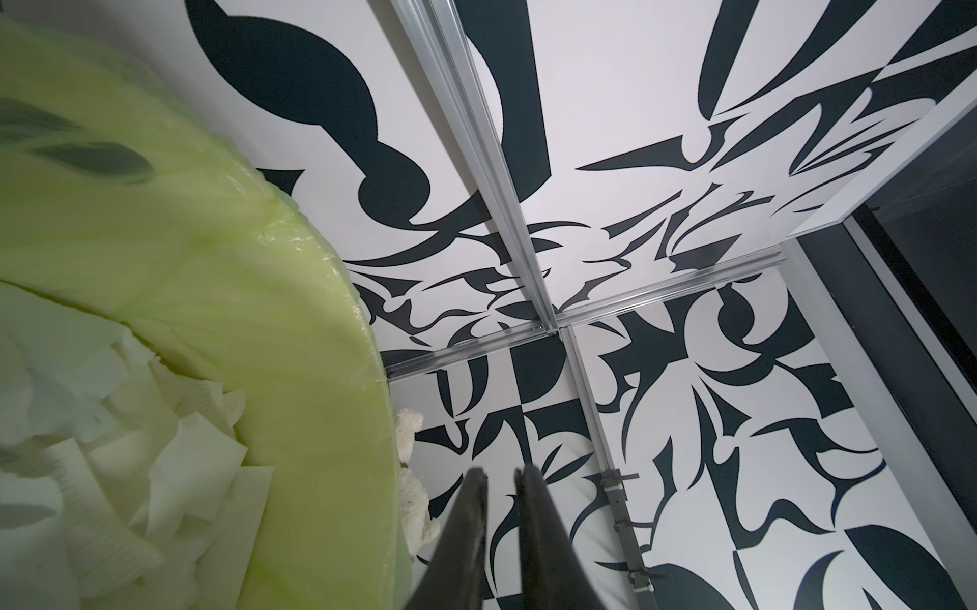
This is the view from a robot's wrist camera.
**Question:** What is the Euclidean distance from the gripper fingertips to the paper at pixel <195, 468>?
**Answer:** Something like 20.0 centimeters.

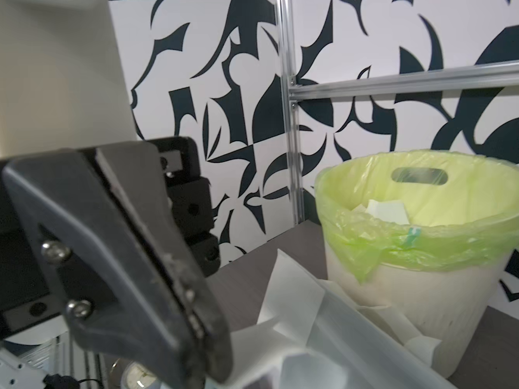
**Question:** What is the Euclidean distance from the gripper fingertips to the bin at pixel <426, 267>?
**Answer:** Something like 26.9 centimeters.

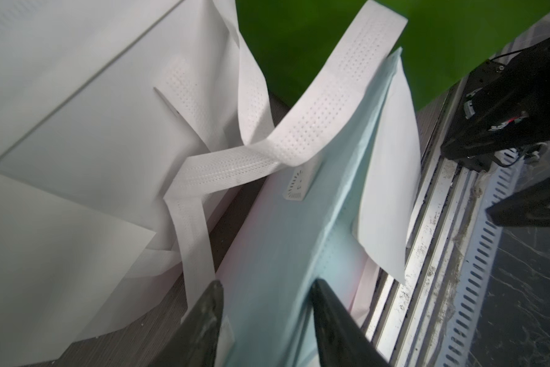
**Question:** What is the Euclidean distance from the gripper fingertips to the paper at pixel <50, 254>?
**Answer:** Something like 10.9 centimeters.

